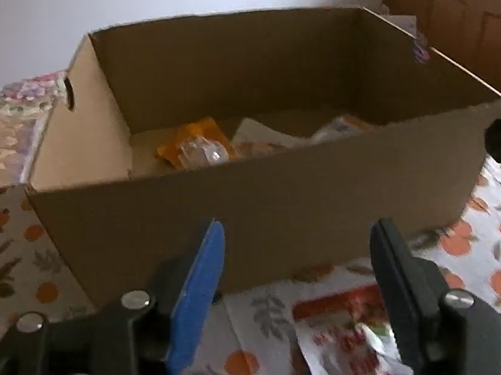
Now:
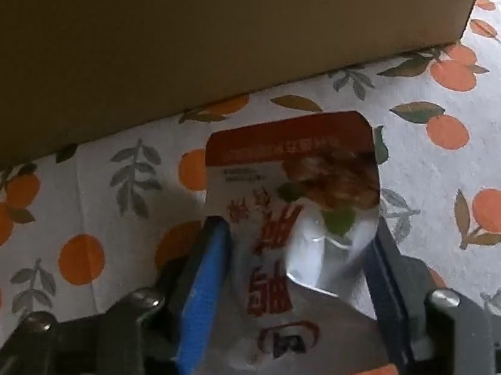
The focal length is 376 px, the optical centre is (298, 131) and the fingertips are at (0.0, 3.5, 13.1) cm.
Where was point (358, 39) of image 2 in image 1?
[395, 230]
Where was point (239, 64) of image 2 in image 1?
[324, 248]
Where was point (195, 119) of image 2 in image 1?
[301, 281]
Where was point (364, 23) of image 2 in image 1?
[404, 222]
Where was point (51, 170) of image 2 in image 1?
[209, 309]
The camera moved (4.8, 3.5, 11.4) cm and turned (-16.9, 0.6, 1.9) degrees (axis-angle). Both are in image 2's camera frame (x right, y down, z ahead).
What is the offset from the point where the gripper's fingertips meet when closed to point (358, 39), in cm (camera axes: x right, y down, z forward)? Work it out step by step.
In image 1: (395, 230)
Lens distortion: too large to triangulate
Estimated depth ~ 17.1 cm
Right of the camera = (x - centre x) * depth / focal length = (358 - 298) * 17.1 / 376 = 2.7 cm
Down from the camera = (y - centre y) * depth / focal length = (39 - 131) * 17.1 / 376 = -4.2 cm
Offset = (right, down, depth) - fingertips = (2.7, -4.2, 17.1) - (0.0, 3.5, 13.1) = (2.7, -7.7, 4.0) cm
Between the fingers? no
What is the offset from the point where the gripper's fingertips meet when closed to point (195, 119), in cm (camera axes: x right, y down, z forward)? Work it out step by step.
In image 1: (301, 281)
Lens distortion: small
Without the rotation = (301, 281) rotated by (16.9, -0.6, -1.9) degrees = (300, 163)
Disparity in x = 300 - 195 = 105 px
Pixels from centre = 300 - 298 = 2 px
Depth = (focal length * move right - pixels from centre * move ahead) / disparity = (376 * 4.8 - 2 * 11.4) / 105 = (1804.8 - 22.8) / 105 = 1782 / 105 = 17.0 cm
Right of the camera = (x - centre x) * depth / focal length = (195 - 298) * 17.0 / 376 = -4.7 cm
Down from the camera = (y - centre y) * depth / focal length = (119 - 131) * 17.0 / 376 = -0.5 cm
Offset = (right, down, depth) - fingertips = (-4.7, -0.5, 17.0) - (0.0, 3.5, 13.1) = (-4.7, -4.0, 3.9) cm
Between the fingers? no
